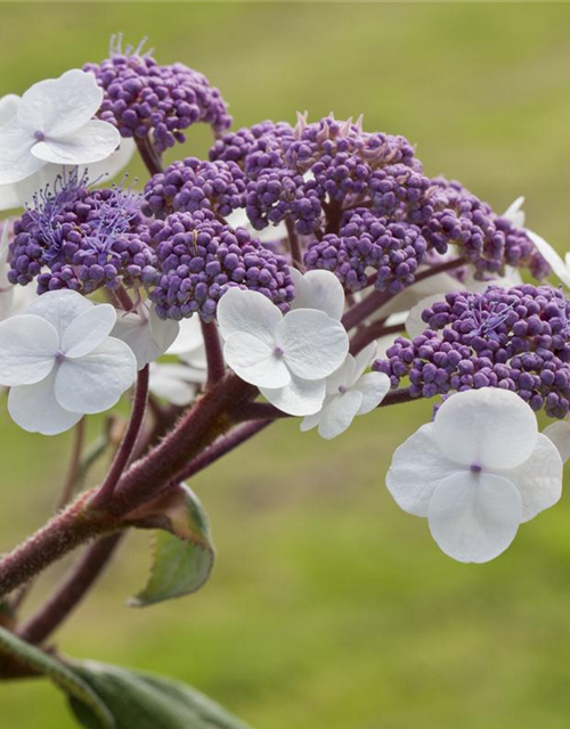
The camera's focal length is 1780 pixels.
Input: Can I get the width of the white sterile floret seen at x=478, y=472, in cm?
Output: 2.6
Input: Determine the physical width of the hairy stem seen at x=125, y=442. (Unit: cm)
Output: 0.3
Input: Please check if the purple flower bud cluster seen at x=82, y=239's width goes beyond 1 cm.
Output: Yes
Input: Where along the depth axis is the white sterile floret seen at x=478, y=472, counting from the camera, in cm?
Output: 29.8
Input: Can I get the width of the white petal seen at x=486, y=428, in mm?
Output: 17
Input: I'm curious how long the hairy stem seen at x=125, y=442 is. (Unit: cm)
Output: 2.9
